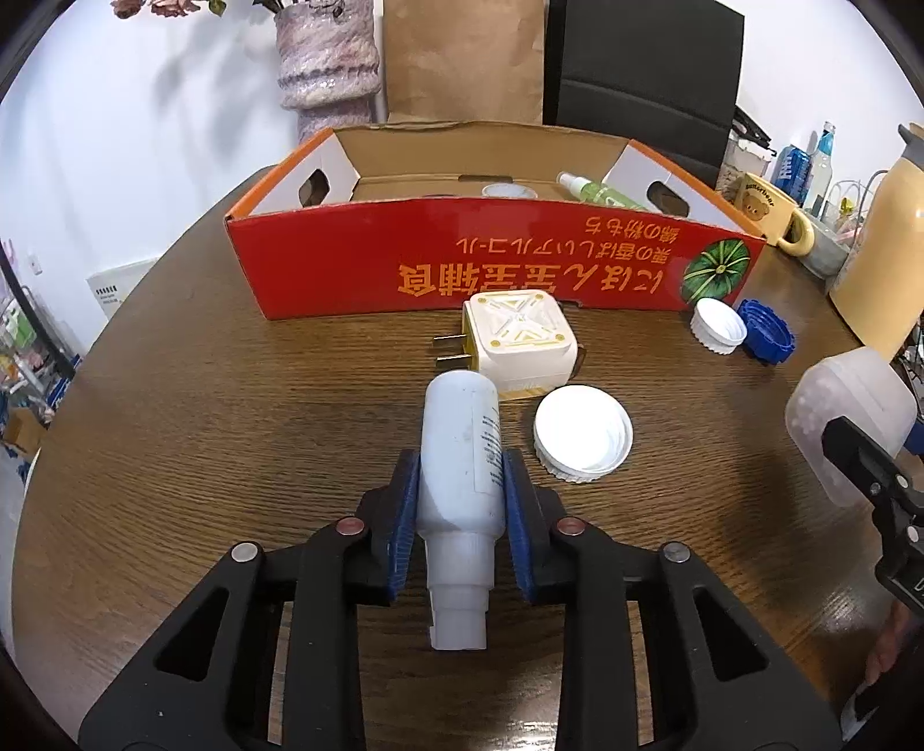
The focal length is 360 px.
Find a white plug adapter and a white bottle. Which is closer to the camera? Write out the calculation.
White plug adapter: at (520, 341), depth ~ 13.7 cm
White bottle: at (459, 462), depth ~ 10.1 cm
Comparison: 10.1 < 13.7
Closer: white bottle
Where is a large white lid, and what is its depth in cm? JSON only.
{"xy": [582, 433], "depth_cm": 12.9}
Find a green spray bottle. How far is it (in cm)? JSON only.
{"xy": [600, 193], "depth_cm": 26.9}
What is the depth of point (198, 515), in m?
0.112
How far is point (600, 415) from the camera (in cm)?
13.4
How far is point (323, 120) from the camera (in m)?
0.330
